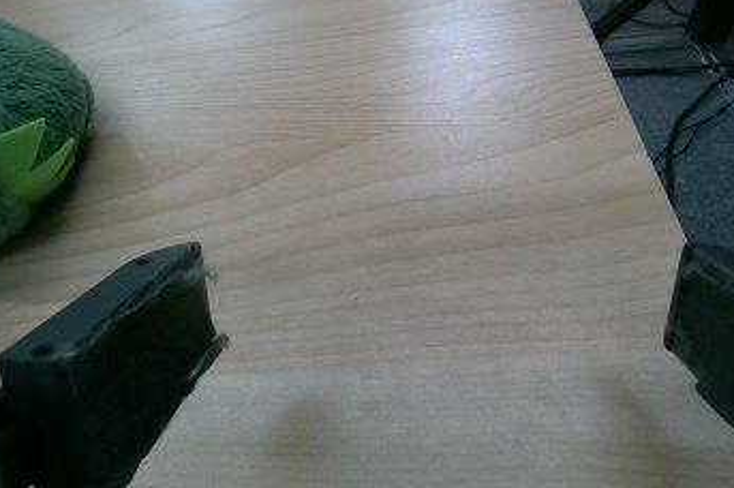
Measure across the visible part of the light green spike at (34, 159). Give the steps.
Actual span ≈ 2.3 cm
Edge pixels: (7, 133), (59, 184)
Span in pixels = sqrt((59 - 7)^2 + (184 - 133)^2) = 73 px
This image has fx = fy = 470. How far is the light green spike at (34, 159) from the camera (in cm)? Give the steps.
Depth = focal length * actual span / span in pixels = 470 * 2.3 / 73 = 14.8 cm
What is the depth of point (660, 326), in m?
0.11
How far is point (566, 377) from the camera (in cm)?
10.9
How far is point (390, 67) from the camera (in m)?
0.19
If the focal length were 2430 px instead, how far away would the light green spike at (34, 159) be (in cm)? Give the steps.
Depth = focal length * actual span / span in pixels = 2430 * 2.3 / 73 = 76.6 cm
